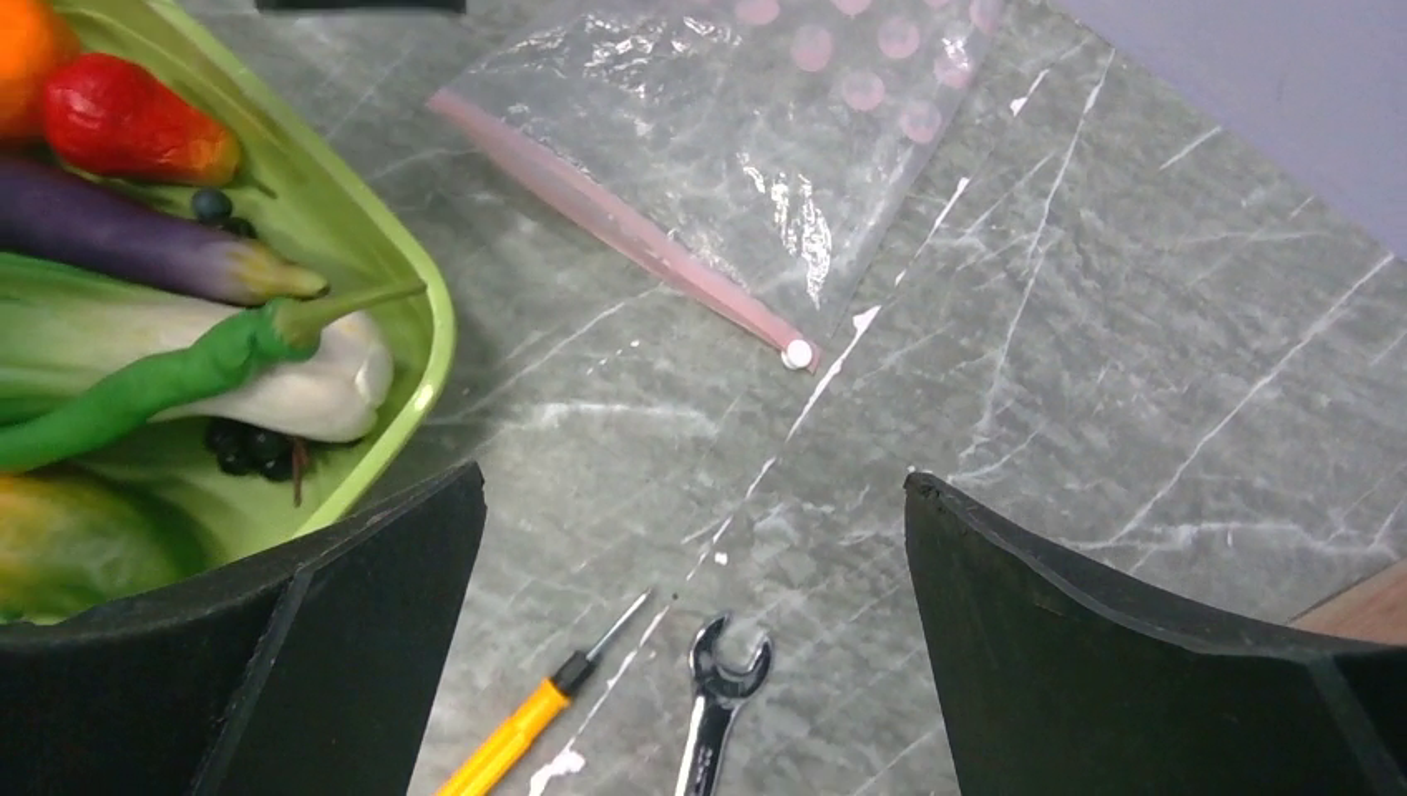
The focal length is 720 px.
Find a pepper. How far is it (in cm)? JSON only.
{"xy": [266, 335], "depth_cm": 26.0}
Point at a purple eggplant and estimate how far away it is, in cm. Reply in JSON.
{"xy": [70, 223], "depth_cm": 31.9}
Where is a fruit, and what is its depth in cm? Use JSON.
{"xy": [125, 128], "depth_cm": 34.3}
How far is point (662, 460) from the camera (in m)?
0.397
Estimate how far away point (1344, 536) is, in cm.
44.9
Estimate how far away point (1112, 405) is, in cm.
44.5
